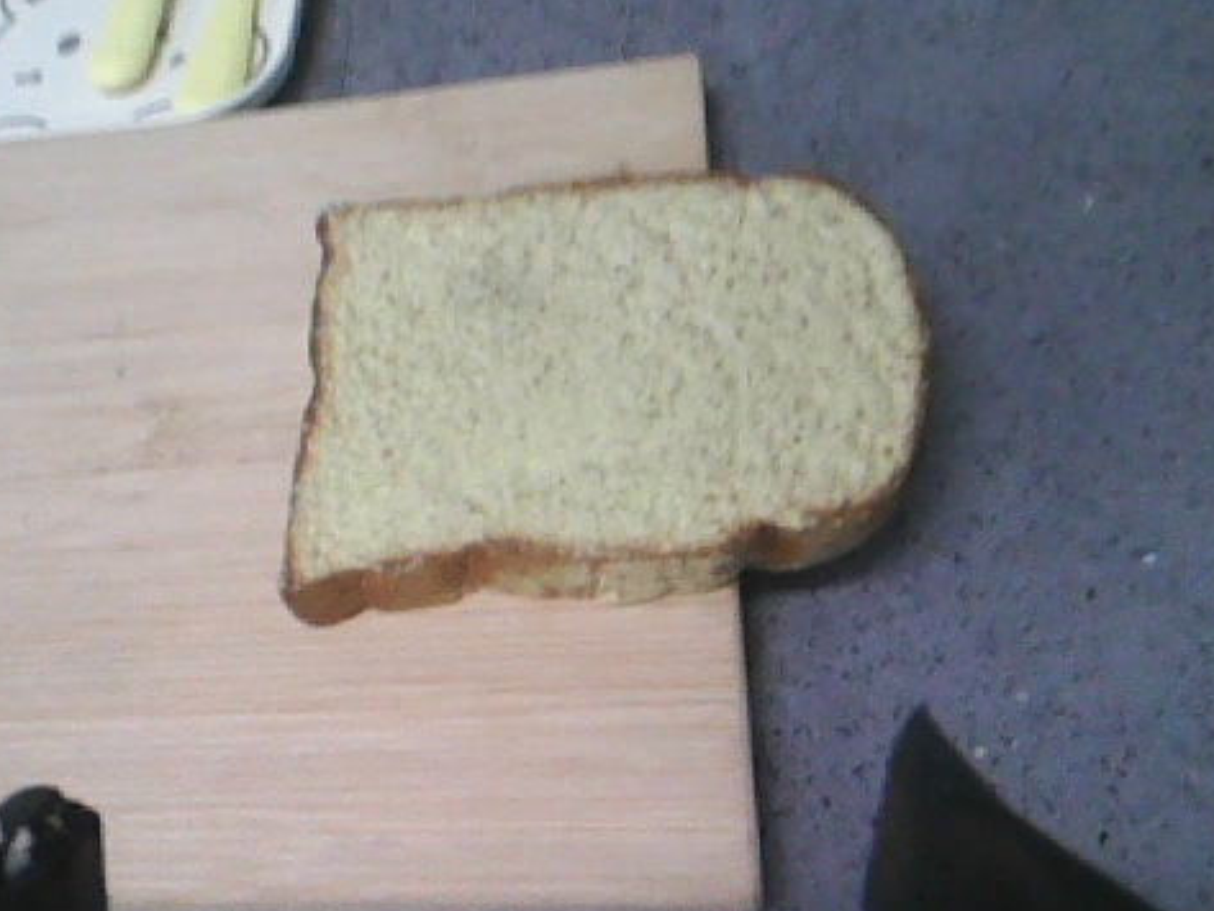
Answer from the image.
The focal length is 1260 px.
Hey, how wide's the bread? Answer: 13.8cm
